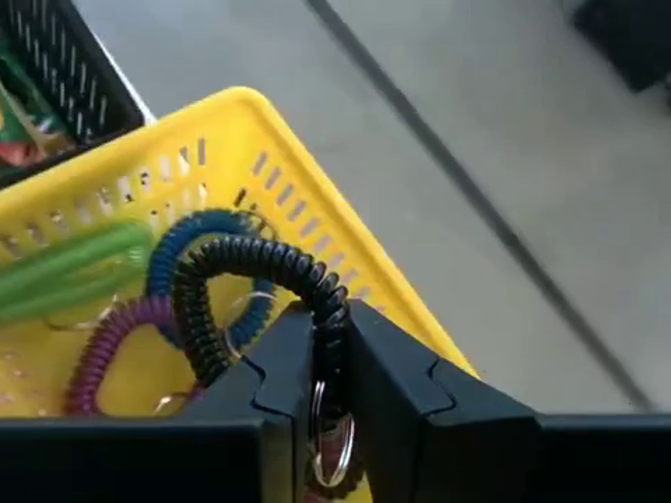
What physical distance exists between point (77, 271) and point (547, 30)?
2.306 metres

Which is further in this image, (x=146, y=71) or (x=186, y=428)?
(x=146, y=71)

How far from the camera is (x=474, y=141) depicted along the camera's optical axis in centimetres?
159.1

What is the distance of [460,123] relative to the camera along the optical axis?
5.246ft

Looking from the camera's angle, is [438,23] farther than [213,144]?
Yes

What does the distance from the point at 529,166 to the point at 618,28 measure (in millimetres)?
917

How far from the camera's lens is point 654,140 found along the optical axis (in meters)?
1.965

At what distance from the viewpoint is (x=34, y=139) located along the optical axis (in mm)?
141

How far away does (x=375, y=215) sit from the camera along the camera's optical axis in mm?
1313

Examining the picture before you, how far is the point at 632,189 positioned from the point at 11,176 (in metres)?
2.081

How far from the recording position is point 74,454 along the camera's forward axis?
0.032 metres

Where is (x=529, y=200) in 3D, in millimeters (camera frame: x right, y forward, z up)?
(642, 1586, 171)

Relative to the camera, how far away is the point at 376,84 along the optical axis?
1513 mm

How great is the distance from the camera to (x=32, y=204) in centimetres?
11.1

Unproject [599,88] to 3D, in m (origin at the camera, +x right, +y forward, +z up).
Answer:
(1.080, 1.972, 0.673)

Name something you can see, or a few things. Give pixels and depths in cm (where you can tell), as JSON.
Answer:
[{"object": "yellow basket", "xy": [266, 126], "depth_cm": 14.3}, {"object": "black coil ring", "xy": [253, 266]}]

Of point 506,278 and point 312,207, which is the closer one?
point 312,207

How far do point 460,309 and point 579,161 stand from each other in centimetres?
86.5
